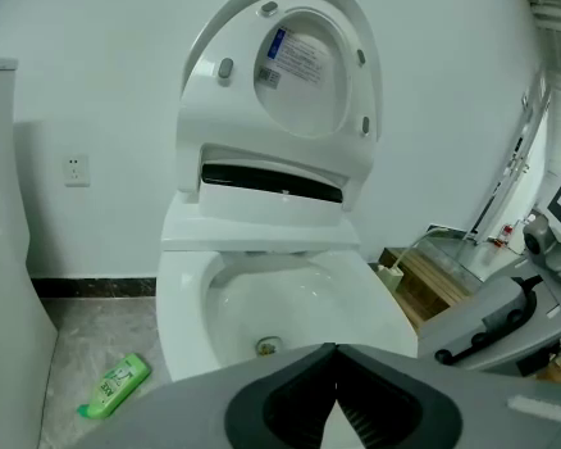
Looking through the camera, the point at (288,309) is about 43.8 centimetres away.
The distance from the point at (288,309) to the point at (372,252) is 70.1 centimetres.
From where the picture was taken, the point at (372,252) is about 95.0 centimetres away.
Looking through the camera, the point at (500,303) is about 6.6 centimetres away.
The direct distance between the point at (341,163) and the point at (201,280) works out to 33.7 centimetres.
